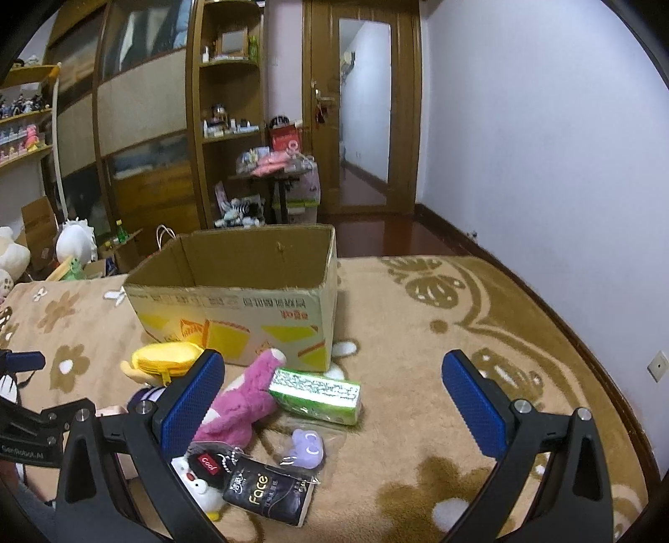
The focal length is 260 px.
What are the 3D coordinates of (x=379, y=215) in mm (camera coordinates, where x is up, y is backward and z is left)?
(525, -2113, -388)

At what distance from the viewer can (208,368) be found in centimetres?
8.7

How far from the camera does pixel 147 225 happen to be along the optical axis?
1.268 meters

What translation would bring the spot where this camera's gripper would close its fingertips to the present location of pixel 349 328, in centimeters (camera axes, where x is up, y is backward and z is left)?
(-2.8, -19.6, -1.9)

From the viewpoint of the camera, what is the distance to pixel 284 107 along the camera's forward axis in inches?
59.58

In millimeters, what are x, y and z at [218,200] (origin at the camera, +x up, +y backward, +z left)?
(447, -1343, 669)

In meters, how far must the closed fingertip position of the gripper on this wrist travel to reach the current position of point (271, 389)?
0.101

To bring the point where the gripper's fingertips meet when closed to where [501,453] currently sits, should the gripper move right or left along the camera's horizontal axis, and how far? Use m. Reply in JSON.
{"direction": "right", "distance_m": 0.048}

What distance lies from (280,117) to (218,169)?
56.5 cm

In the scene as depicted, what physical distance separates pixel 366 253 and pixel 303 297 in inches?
52.34

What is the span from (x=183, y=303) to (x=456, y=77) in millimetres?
1912

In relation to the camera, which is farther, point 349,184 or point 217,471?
point 349,184

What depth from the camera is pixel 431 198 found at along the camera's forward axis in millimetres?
1889

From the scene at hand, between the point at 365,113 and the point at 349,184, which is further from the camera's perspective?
the point at 349,184

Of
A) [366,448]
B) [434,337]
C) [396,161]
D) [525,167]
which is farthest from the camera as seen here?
[396,161]

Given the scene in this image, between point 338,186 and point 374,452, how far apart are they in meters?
1.937

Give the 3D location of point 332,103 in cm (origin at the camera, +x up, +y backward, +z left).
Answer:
(125.2, -155.8, 1.2)

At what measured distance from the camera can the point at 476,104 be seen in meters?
1.098

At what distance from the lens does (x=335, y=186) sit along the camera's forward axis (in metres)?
1.916

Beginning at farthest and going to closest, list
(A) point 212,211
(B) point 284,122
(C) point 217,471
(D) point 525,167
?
(B) point 284,122
(A) point 212,211
(D) point 525,167
(C) point 217,471

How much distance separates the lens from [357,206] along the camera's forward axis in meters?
2.061

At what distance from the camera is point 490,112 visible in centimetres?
101.9

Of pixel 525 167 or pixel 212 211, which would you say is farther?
pixel 212 211

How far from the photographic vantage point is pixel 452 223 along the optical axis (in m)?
1.648

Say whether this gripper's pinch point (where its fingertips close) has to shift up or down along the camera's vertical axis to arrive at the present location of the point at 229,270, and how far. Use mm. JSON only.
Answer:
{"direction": "up", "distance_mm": 47}

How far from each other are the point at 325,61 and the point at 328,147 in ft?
2.289

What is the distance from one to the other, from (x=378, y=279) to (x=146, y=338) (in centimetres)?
37.8
